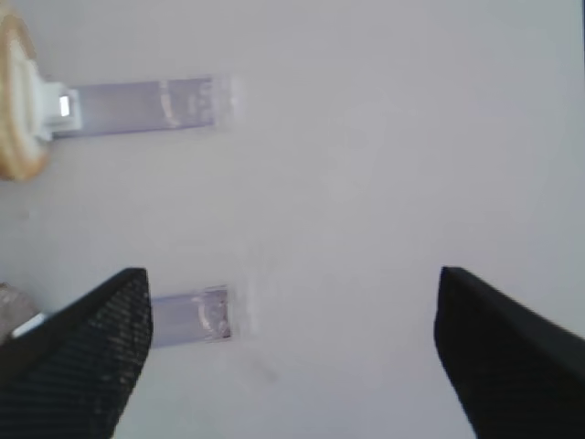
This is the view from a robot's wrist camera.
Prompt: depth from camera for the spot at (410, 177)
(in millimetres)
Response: The spot at (410, 177) sits 332 millimetres from the camera.

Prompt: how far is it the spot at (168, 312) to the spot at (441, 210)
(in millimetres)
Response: The actual distance between the spot at (168, 312) and the spot at (441, 210) is close to 210 millimetres.

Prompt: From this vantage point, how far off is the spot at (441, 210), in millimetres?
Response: The distance between the lens and the spot at (441, 210) is 336 millimetres.

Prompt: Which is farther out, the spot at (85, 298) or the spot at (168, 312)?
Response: Of the spot at (85, 298) and the spot at (168, 312), the more distant from the viewpoint is the spot at (168, 312).

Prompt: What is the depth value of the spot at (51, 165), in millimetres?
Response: Relative to the camera, the spot at (51, 165) sits at a depth of 296 millimetres.

